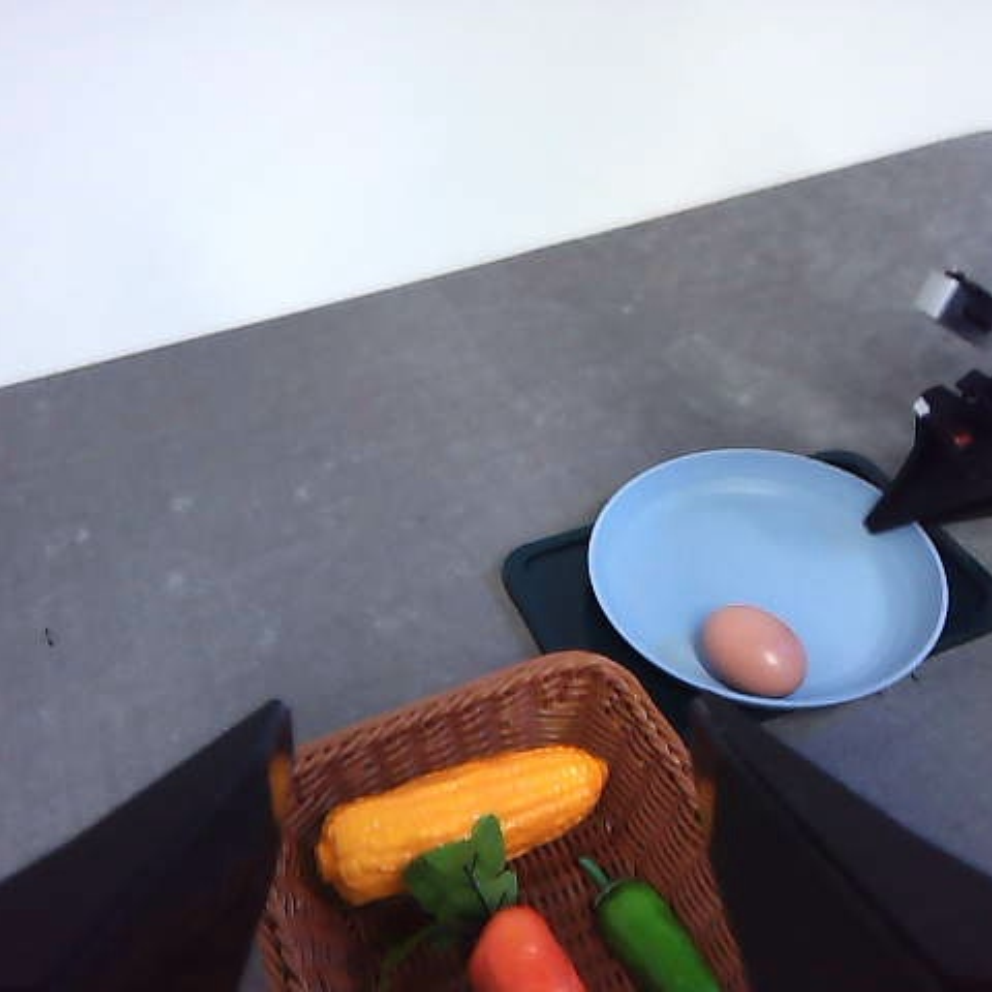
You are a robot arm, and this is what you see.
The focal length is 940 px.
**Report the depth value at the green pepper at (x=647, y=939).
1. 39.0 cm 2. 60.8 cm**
1. 39.0 cm

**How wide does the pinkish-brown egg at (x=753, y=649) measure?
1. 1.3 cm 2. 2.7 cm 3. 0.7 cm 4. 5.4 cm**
4. 5.4 cm

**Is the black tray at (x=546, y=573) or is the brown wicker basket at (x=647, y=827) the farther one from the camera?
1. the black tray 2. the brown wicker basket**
1. the black tray

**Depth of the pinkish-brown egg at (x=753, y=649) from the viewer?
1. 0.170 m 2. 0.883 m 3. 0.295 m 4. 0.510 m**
4. 0.510 m

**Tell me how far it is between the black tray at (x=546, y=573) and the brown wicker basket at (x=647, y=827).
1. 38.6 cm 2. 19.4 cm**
2. 19.4 cm

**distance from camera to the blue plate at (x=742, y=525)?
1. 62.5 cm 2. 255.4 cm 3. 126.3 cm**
1. 62.5 cm

